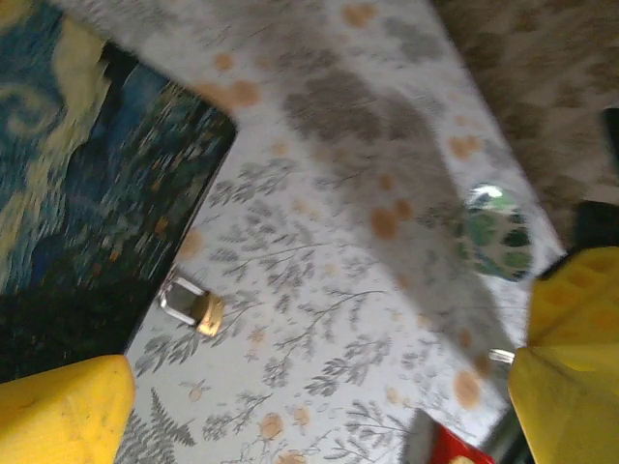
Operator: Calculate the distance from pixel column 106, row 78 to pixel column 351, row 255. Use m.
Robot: approx. 0.259m
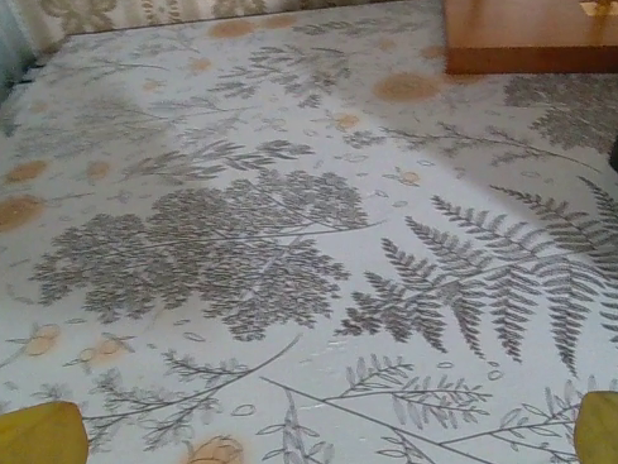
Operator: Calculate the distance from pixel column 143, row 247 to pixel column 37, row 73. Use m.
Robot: approx. 0.301m
